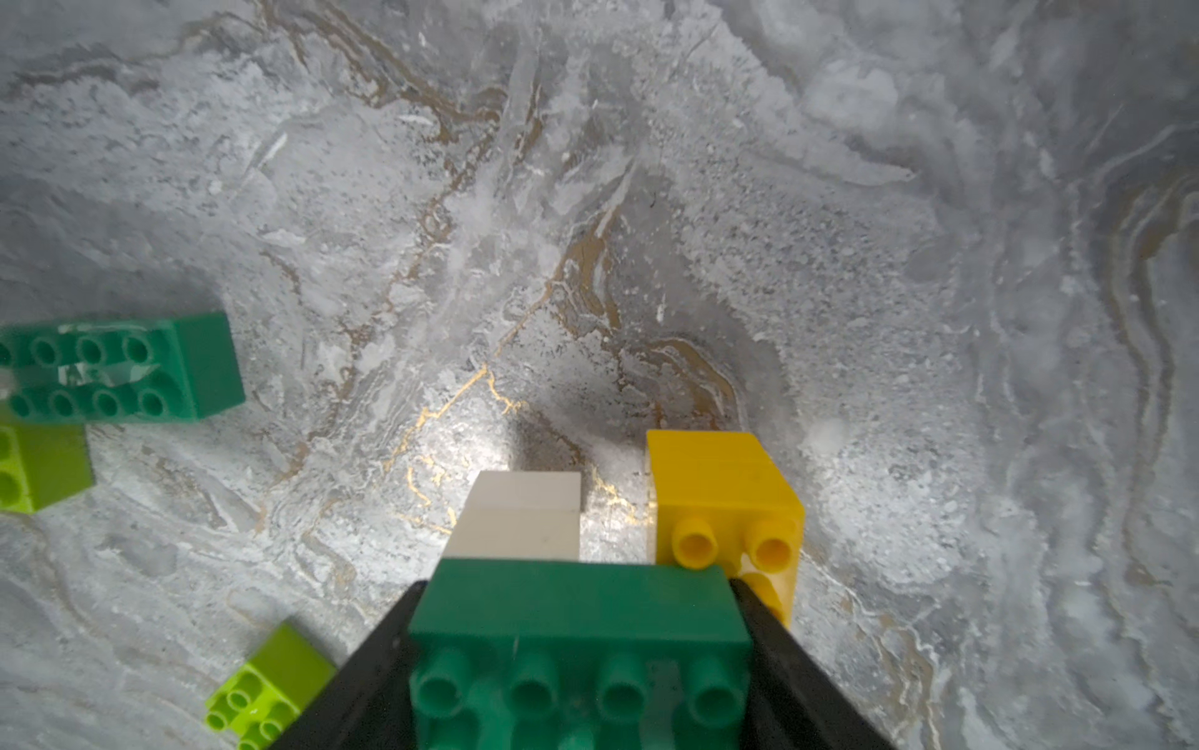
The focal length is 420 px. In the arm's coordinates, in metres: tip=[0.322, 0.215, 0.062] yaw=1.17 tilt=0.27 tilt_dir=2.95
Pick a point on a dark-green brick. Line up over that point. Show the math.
Dark-green brick: at (579, 623)
Spot straight below the gripper: (592, 488)
Offset right in the image ≈ 0.000 m
Offset up in the image ≈ 0.013 m (measured parallel to the ground, though from here the point appears below the landing spot)
Image right, in the arm's axes = (cos(yaw), sin(yaw)) = (cos(1.17), sin(1.17)) = (0.390, 0.921)
Image up, in the arm's axes = (-sin(yaw), cos(yaw)) = (-0.921, 0.390)
Move = offset right * image right + offset up * image up = 0.000 * (0.390, 0.921) + 0.013 * (-0.921, 0.390) = (-0.012, 0.005) m
Target = tip + move = (0.322, 0.215) + (-0.012, 0.005) = (0.310, 0.220) m
Length of the move = sqrt((-0.012)^2 + 0.005^2) = 0.013 m
Already lined up (within 0.02 m)? 0.013 < 0.02, so yes
